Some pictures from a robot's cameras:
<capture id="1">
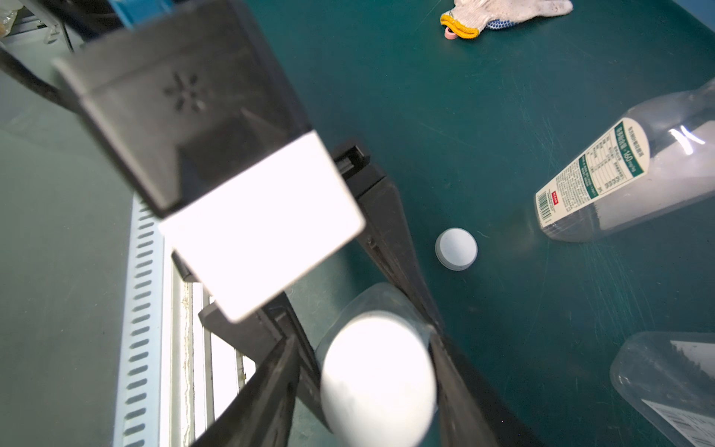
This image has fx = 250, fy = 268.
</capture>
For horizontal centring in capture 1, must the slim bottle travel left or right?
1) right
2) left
2) left
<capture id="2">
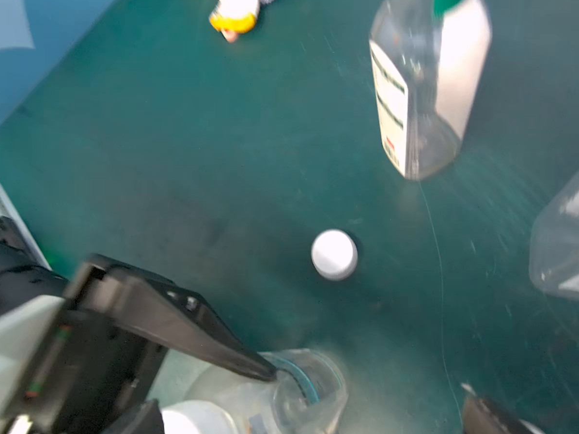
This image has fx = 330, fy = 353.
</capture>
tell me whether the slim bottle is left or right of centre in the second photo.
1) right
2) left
1) right
